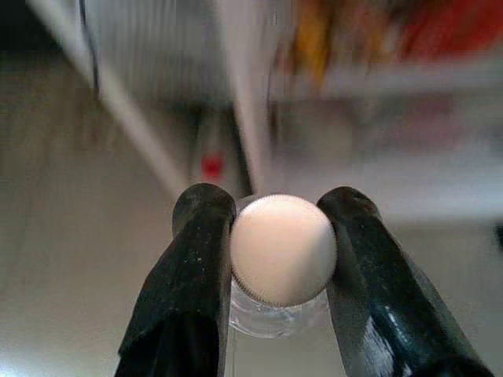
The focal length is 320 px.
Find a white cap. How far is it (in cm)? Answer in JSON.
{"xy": [284, 249], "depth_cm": 8.0}
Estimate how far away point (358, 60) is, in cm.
47.7
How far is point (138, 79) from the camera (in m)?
0.302
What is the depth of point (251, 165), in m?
0.494
